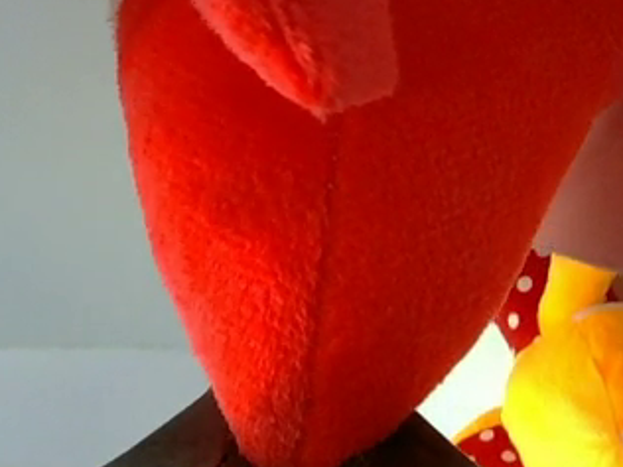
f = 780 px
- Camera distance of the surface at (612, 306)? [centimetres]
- 34.9 cm
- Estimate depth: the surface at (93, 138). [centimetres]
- 67.2 cm
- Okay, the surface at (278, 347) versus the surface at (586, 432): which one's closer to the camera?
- the surface at (278, 347)
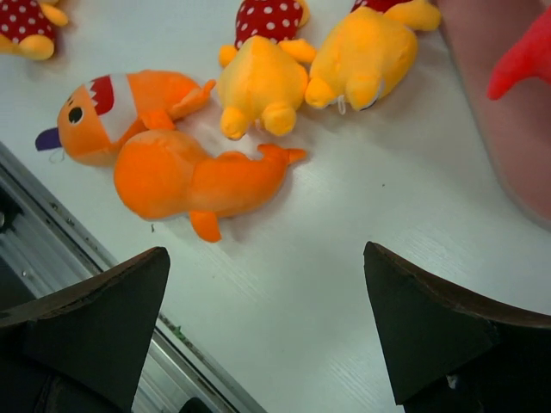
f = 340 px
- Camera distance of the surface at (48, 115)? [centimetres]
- 55.6 cm
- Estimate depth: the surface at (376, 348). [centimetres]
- 37.6 cm
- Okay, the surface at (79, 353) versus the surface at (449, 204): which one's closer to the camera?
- the surface at (79, 353)
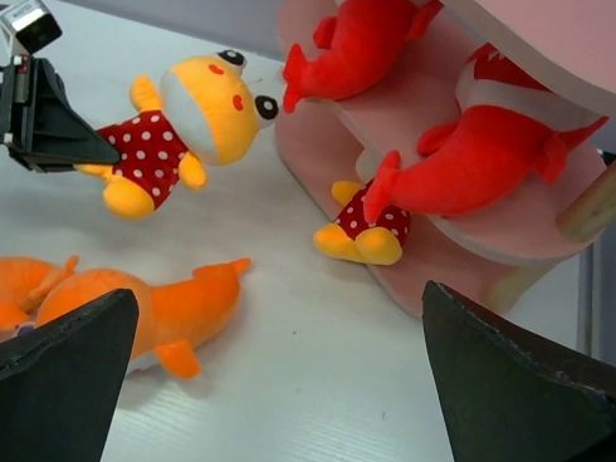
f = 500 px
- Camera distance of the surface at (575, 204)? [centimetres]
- 38.5 cm
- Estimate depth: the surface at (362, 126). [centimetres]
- 44.6 cm
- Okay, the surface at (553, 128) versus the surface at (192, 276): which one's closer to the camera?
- the surface at (553, 128)
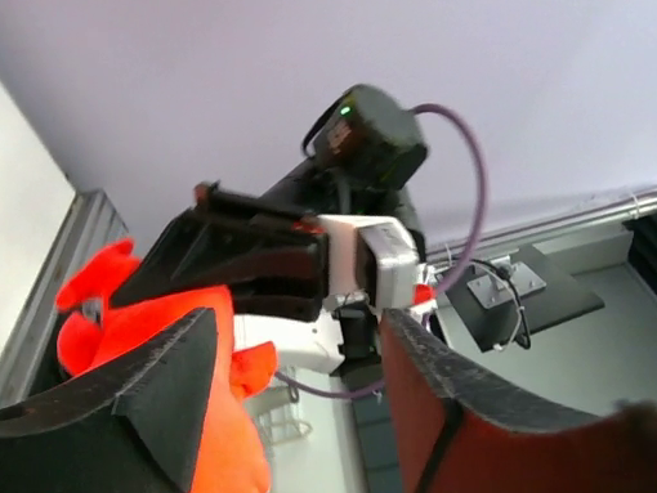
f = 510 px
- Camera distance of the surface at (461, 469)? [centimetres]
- 6.7 cm
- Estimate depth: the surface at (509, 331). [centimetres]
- 81.0 cm
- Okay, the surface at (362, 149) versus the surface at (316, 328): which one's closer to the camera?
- the surface at (362, 149)
